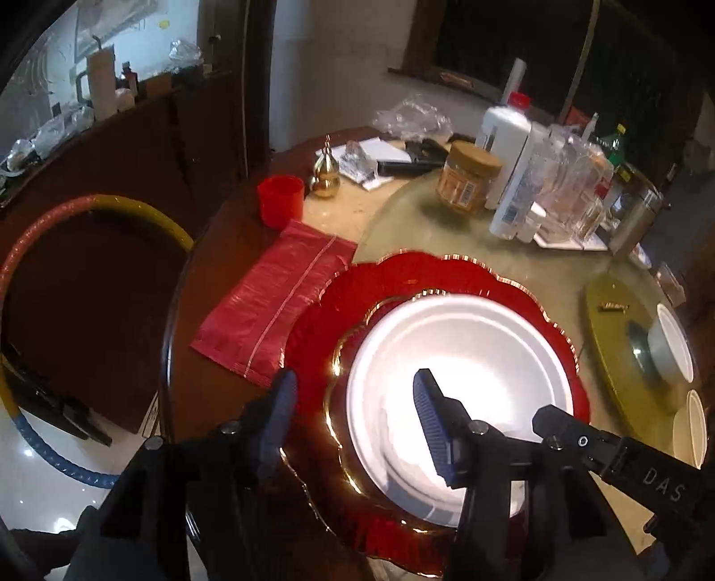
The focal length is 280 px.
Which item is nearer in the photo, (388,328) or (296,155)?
(388,328)

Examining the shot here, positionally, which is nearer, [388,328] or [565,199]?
[388,328]

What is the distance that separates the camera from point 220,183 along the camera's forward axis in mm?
1127

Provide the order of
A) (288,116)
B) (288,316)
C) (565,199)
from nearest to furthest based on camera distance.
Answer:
(288,316)
(565,199)
(288,116)

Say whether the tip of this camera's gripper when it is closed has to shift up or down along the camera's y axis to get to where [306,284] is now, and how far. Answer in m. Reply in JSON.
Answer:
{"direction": "up", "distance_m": 0.051}

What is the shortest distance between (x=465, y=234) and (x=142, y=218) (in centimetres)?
84.8

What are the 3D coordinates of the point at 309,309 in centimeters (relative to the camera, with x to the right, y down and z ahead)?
(-2.5, 0.4, 15.1)

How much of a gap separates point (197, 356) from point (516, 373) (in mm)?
238

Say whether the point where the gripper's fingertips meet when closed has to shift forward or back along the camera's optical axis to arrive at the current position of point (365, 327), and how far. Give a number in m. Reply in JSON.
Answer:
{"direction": "forward", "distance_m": 0.036}

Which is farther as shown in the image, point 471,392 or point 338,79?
point 338,79

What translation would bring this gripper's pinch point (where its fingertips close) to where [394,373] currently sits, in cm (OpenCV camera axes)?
(2.3, 0.5, 2.0)

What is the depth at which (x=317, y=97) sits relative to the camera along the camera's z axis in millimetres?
1267

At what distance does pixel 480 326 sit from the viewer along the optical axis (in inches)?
6.38

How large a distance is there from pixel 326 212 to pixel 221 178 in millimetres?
1105

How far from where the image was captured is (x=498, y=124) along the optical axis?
26.6 centimetres

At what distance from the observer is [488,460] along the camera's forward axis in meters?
0.061

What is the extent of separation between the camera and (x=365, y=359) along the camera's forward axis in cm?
13.7

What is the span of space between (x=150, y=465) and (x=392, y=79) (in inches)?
64.13

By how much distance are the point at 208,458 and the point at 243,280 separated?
0.627 feet

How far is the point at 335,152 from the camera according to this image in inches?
15.64

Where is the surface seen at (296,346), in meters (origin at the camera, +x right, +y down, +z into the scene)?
(-0.030, 0.022, 0.138)

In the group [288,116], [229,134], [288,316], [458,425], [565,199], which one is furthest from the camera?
[288,116]

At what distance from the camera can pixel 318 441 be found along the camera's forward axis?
0.378 ft

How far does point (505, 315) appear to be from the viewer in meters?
0.157

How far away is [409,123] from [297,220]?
40.7cm

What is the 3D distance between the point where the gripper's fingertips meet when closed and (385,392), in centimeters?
2.5

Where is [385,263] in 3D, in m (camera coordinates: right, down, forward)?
(0.021, -0.026, 0.183)
